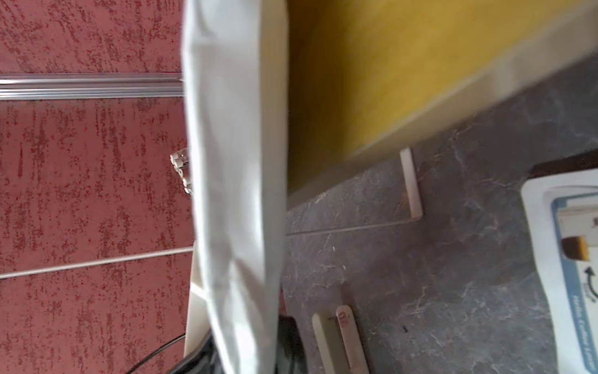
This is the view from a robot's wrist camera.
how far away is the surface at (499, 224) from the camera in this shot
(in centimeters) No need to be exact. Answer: Around 24 cm
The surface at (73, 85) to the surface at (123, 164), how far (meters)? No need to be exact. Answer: Around 0.17 m
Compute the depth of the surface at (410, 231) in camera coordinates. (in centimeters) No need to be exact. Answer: Around 32 cm
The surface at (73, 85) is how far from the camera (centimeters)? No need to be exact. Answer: Around 68 cm
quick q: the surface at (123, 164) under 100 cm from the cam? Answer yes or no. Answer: Yes
